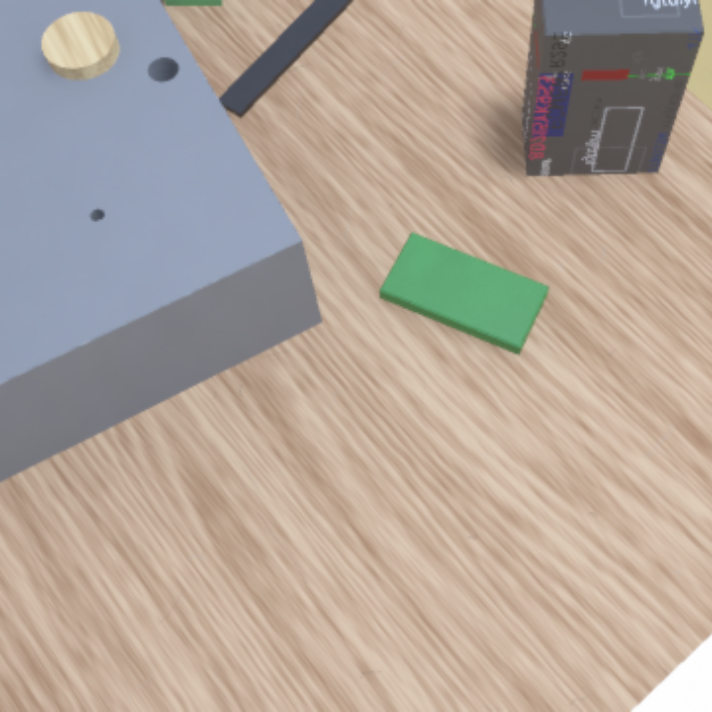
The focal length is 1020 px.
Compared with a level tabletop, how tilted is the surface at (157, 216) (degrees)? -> 0°
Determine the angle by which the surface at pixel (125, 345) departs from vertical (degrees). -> 0°
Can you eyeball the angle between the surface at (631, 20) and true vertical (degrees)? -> 89°
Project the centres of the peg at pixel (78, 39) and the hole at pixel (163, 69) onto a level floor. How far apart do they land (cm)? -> 3.3 cm
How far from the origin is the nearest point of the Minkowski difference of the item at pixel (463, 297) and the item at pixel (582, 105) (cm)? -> 5.1 cm
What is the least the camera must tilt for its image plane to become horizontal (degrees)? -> 25°
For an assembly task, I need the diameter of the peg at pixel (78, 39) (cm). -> 2.8 cm
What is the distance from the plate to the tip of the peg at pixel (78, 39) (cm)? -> 0.7 cm
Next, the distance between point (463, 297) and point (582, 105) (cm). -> 9.2 cm
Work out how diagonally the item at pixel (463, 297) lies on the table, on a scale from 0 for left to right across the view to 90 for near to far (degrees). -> 27°
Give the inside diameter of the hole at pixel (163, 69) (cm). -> 1.2 cm
